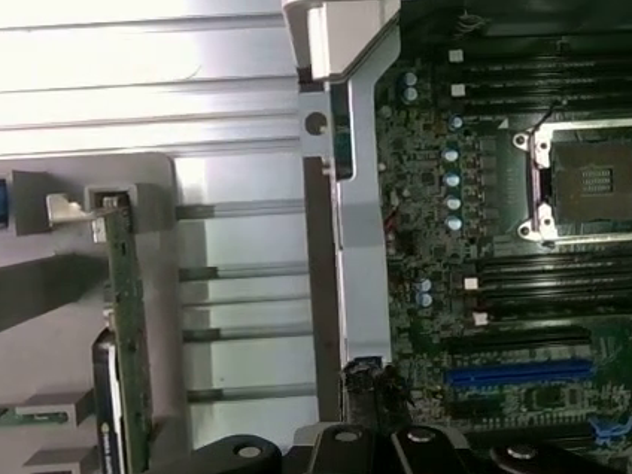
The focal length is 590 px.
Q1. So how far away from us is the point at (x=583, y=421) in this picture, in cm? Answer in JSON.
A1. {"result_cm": 36.5}

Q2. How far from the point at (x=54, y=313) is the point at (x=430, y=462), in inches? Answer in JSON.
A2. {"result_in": 13.2}

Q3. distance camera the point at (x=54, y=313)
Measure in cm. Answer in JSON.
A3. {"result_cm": 38.1}

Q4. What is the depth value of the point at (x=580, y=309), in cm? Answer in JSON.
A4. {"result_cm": 35.8}

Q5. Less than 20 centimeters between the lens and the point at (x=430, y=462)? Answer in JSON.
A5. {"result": true}

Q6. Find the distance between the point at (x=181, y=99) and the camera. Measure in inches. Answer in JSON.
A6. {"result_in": 14.7}

